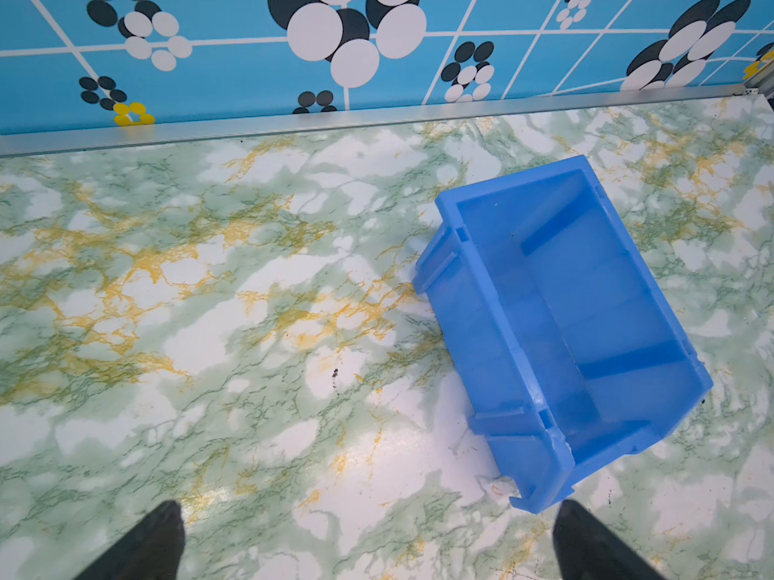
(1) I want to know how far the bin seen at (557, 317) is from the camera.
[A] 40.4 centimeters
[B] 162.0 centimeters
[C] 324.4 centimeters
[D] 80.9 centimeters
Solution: [A] 40.4 centimeters
